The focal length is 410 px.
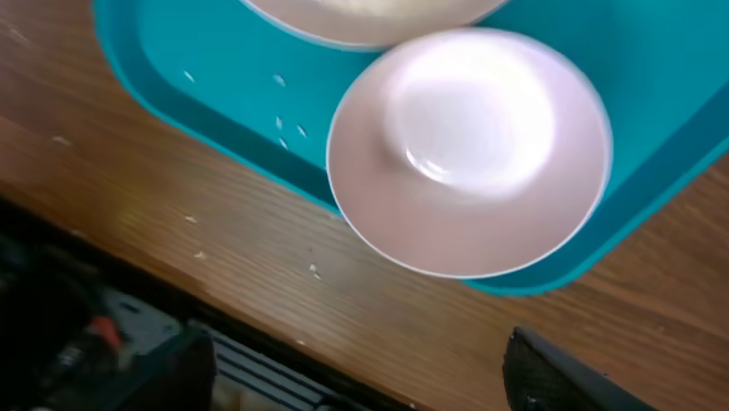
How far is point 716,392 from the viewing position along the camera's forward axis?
27.4 cm

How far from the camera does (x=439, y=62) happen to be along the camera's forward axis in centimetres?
19.1

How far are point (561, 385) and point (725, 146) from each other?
0.180 metres

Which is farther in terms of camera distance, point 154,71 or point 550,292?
point 550,292

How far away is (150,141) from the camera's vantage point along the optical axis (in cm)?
26.2

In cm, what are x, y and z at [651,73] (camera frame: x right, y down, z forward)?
(13.0, -6.0, 18.5)

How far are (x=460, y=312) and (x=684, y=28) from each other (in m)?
0.198

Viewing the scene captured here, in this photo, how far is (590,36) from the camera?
7.16 inches

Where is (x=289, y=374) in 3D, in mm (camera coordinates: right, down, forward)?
(-63, 143, 347)

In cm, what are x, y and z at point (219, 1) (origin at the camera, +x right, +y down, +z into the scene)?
(-7.5, -10.5, 20.6)

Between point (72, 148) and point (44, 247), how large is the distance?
100 millimetres

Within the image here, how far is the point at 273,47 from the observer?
0.698 feet

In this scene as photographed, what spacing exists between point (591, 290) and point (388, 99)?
0.173 m

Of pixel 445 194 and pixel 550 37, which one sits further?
pixel 445 194

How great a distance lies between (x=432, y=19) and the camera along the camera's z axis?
188mm

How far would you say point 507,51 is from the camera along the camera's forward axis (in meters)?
0.178

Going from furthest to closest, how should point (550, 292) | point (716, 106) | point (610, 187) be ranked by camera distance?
1. point (550, 292)
2. point (610, 187)
3. point (716, 106)

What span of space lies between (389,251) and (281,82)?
109 mm

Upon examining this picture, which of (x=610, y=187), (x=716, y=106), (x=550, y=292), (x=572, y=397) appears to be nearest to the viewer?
(x=572, y=397)

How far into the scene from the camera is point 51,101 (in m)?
0.261

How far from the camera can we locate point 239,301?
0.324 metres

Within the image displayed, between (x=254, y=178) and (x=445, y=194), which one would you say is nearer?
(x=445, y=194)

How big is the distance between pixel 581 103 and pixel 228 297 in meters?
0.277
